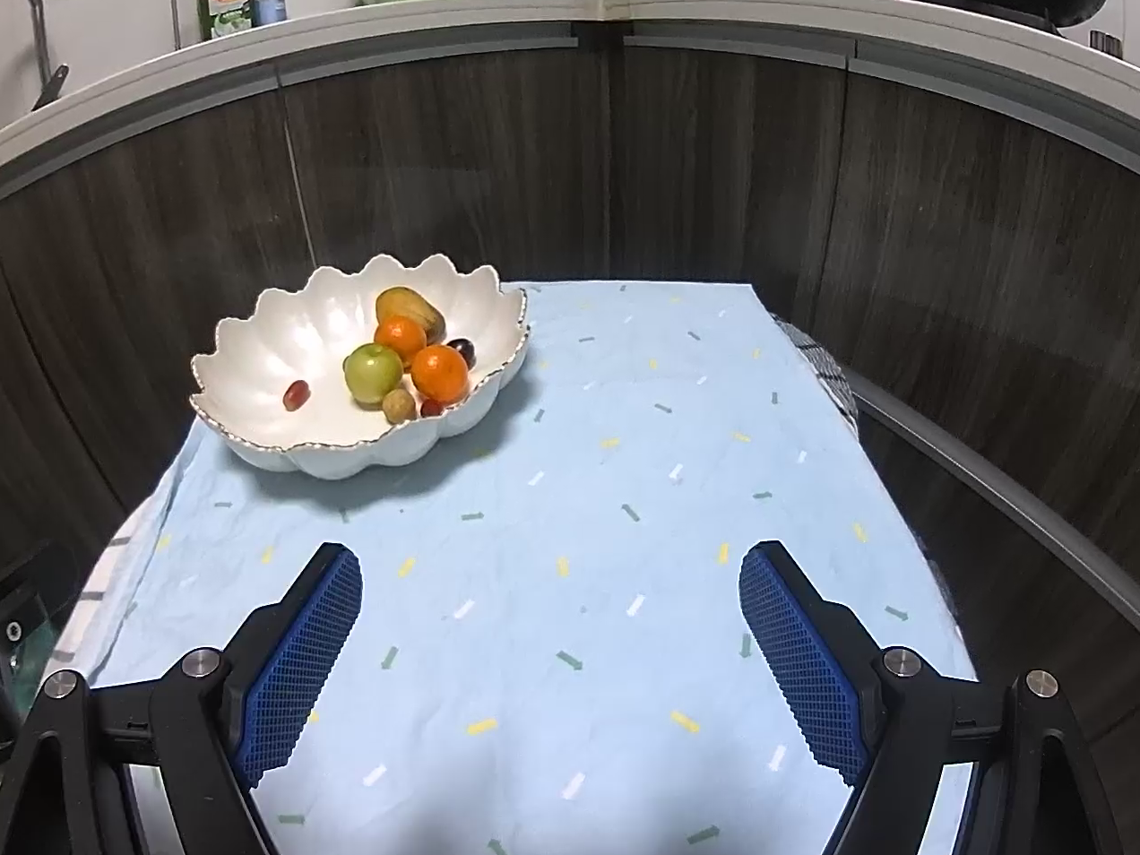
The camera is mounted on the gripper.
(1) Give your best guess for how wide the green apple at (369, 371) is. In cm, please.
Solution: 4.8 centimeters
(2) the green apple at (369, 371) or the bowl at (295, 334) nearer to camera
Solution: The green apple
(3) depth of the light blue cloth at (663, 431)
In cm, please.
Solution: 40.7 centimeters
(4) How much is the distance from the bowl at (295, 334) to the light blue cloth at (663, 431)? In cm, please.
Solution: 35.2 centimeters
